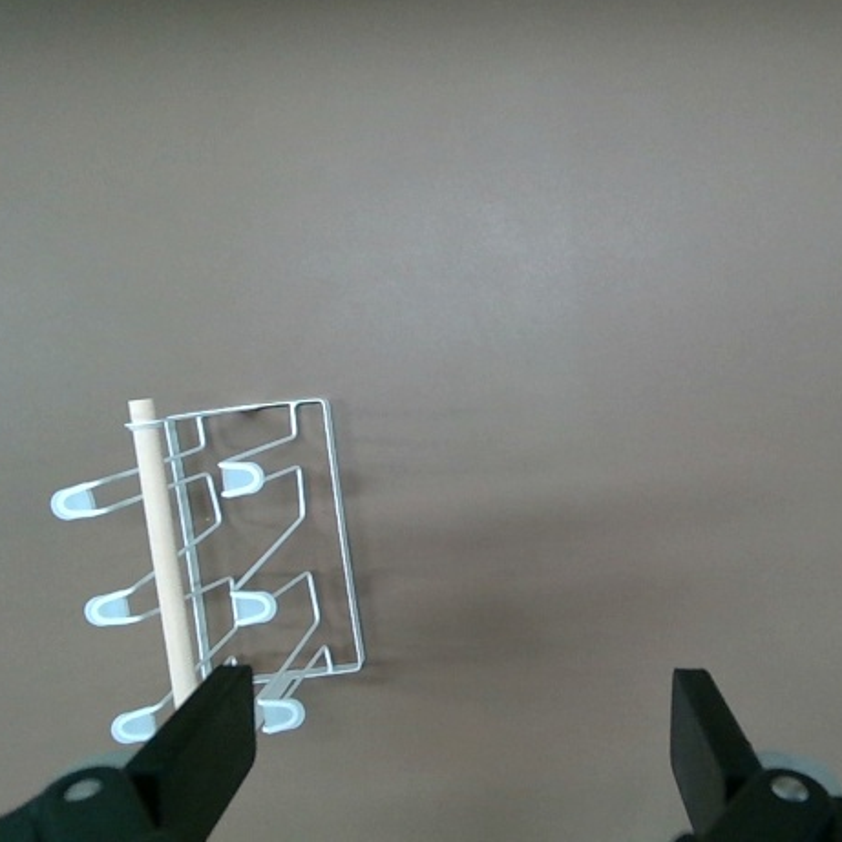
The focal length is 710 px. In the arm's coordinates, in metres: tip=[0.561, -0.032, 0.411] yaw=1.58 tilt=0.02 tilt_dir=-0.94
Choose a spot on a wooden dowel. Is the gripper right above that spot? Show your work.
Wooden dowel: at (143, 411)
Where the gripper would land: (506, 439)
Error right in the picture ~ -0.203 m
Error up in the picture ~ 0.043 m
Picture right, in the arm's axes = (cos(yaw), sin(yaw)) = (cos(1.58), sin(1.58)) = (-0.009, 1.000)
Picture up, in the arm's axes = (-sin(yaw), cos(yaw)) = (-1.000, -0.009)
Move = error right * picture right + error up * picture up = -0.203 * (-0.009, 1.000) + 0.043 * (-1.000, -0.009) = (-0.041, -0.203) m
Goal = tip + move = (0.561, -0.032) + (-0.041, -0.203) = (0.520, -0.235) m
Distance to move = sqrt((-0.041)**2 + (-0.203)**2) = 0.207 m
Lined up (within 0.02 m)? 0.207 >= 0.02, so no
